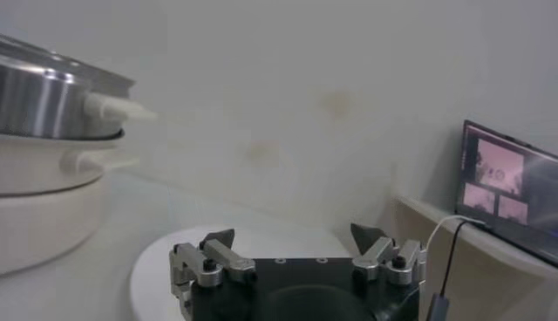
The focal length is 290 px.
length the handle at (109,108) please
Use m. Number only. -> 0.081
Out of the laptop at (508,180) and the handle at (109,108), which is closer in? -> handle
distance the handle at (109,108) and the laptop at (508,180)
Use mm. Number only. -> 946
